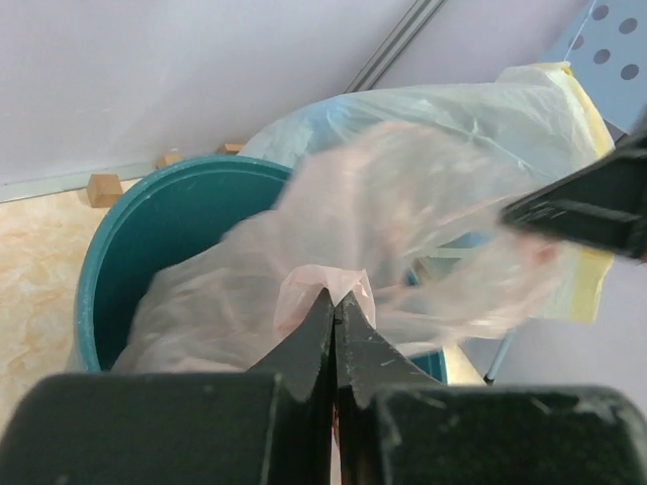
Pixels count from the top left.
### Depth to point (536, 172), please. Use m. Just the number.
0.406

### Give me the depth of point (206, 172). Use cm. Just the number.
29.9

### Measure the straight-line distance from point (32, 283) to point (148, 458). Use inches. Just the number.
20.1

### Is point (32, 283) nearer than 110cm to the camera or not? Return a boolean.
True

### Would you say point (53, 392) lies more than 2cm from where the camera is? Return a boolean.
True

